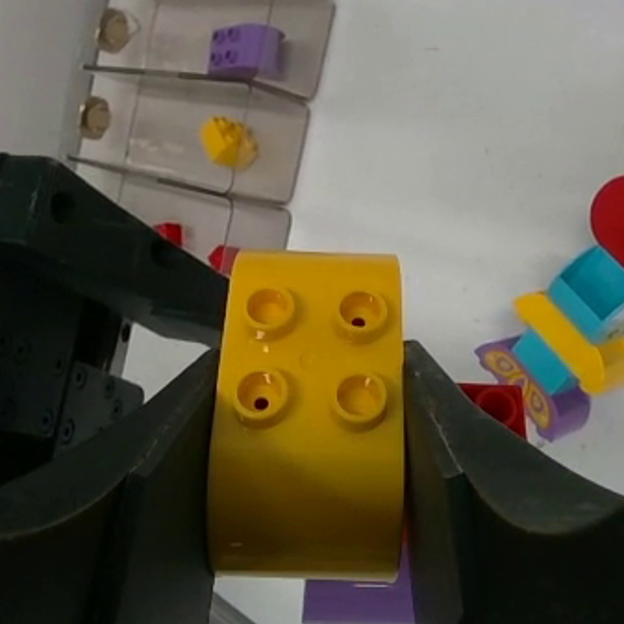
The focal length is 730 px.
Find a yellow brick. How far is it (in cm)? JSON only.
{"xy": [306, 445], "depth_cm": 11.8}
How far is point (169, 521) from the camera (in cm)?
9.1
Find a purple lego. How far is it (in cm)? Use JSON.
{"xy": [245, 50], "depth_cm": 52.2}
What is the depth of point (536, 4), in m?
0.426
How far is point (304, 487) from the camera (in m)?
0.115
